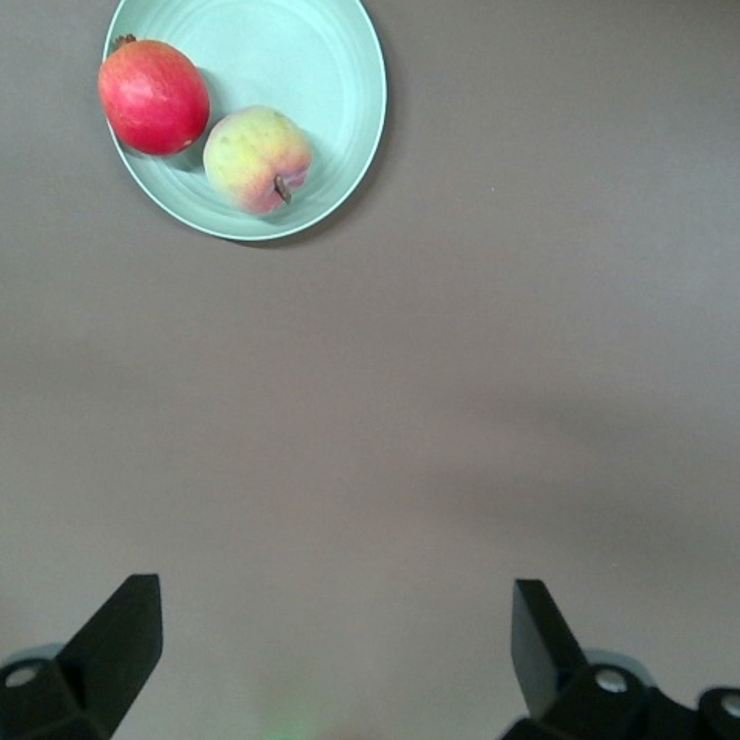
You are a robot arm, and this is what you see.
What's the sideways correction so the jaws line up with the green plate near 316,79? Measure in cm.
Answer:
left: 3.9 centimetres
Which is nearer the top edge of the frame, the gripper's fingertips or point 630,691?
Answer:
the gripper's fingertips
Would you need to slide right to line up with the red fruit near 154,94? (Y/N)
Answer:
N
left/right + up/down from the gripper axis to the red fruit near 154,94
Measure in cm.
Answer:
left: 15.2 centimetres, up: 23.0 centimetres
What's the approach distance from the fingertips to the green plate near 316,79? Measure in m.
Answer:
0.356 metres
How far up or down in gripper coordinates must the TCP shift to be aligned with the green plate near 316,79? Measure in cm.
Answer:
up: 26.1 centimetres
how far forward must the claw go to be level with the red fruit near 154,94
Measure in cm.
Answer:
29.9 centimetres
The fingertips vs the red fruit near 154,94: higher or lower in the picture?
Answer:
lower
